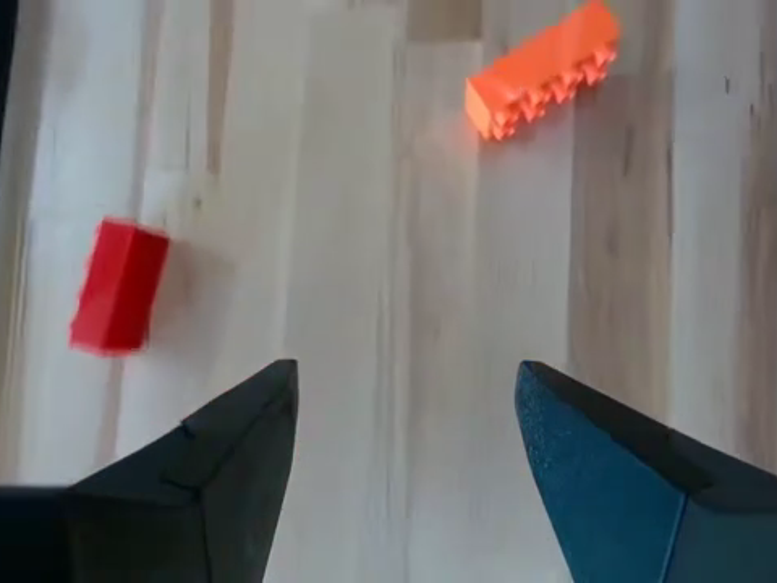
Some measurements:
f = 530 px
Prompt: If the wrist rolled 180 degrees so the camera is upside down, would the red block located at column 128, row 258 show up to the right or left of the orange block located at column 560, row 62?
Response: Right.

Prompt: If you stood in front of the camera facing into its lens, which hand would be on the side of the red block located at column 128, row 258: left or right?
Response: Right.

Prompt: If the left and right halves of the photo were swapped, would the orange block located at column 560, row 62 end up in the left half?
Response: Yes.

